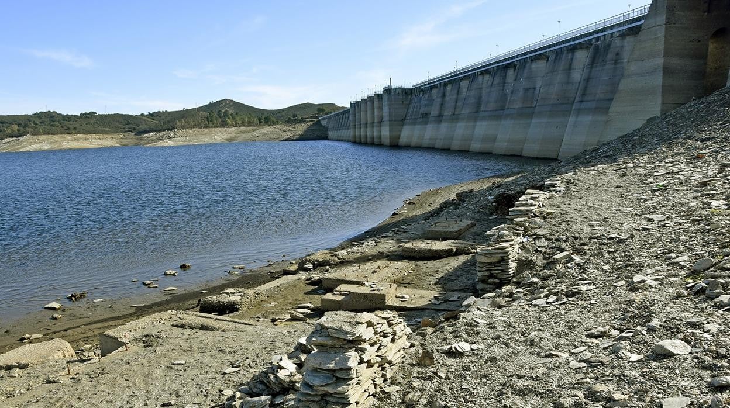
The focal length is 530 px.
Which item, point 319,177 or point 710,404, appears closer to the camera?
point 710,404

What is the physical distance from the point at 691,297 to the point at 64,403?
29.2 feet

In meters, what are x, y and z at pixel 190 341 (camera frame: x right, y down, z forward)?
(-3.24, 2.56, 9.91)

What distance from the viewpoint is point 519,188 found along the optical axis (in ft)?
63.1

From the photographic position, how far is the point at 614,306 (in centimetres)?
742

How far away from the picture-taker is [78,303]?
15.6 m

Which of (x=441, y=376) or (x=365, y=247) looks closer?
(x=441, y=376)

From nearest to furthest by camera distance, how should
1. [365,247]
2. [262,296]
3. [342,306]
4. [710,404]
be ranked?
[710,404]
[342,306]
[262,296]
[365,247]

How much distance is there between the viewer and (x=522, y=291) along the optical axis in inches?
366

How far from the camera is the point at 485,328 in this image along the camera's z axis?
7613mm

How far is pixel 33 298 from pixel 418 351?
46.4 feet

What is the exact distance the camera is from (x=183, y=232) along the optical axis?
24.6m

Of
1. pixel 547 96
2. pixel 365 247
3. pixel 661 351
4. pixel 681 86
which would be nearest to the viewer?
pixel 661 351

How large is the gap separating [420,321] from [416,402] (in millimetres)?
3109

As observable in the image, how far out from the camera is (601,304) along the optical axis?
25.1ft

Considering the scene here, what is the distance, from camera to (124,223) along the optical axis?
27656 mm

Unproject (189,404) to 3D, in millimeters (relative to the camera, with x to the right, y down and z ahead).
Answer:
(-2452, 2794, 7414)

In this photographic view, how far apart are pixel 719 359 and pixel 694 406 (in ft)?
2.94

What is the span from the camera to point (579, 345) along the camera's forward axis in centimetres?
650

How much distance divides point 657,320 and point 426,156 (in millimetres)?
57809

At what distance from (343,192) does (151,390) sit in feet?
94.9

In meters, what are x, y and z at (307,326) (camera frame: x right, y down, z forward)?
(-1.12, 2.38, 10.33)
